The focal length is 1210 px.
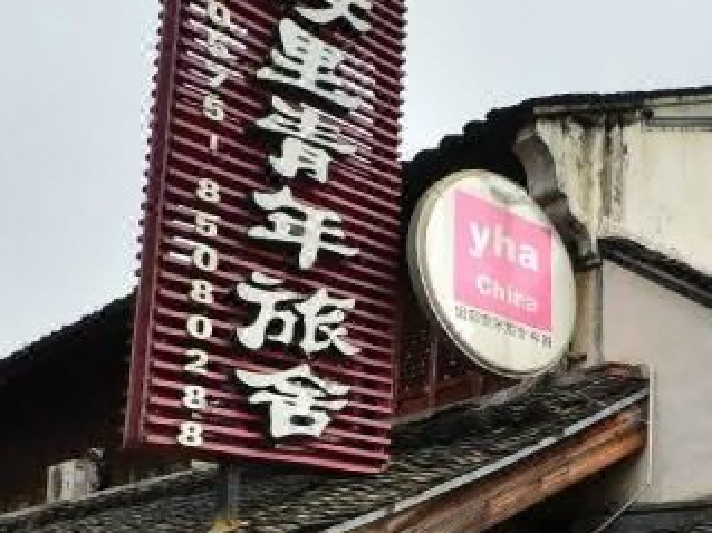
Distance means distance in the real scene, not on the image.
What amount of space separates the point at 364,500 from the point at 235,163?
2357 millimetres

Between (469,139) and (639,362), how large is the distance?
244 centimetres

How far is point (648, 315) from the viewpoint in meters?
9.42

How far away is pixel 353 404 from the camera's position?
332 inches

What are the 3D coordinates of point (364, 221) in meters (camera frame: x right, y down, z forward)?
(0.06, -0.32, 8.77)

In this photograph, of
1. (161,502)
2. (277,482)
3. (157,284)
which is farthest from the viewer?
(161,502)

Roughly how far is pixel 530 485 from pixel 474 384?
7.25 ft

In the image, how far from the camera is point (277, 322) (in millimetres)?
8047

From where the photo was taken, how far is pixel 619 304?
9.62 meters

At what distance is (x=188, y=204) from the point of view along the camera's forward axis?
771cm

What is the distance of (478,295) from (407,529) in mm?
1977

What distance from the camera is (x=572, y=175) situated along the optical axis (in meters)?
9.94

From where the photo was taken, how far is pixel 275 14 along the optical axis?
854 cm

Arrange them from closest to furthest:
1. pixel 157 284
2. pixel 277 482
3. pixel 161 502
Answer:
1. pixel 157 284
2. pixel 277 482
3. pixel 161 502

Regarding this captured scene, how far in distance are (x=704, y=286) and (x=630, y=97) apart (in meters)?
2.16

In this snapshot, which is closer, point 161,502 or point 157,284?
point 157,284

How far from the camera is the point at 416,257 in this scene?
8265mm

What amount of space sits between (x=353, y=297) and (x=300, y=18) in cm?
203

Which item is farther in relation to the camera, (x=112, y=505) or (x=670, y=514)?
(x=112, y=505)

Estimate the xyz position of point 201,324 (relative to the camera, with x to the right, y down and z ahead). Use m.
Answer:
(-0.97, 0.36, 7.59)

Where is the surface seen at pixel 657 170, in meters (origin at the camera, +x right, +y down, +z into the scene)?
(2.61, -0.83, 10.61)

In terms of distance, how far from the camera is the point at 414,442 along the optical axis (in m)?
9.57

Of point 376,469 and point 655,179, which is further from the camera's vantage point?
point 655,179
